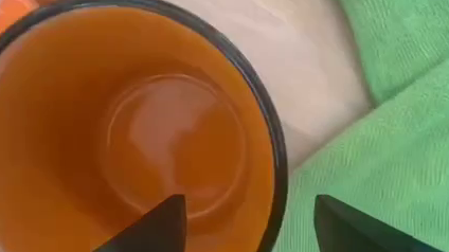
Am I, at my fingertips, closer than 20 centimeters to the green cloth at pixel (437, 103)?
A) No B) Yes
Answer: B)
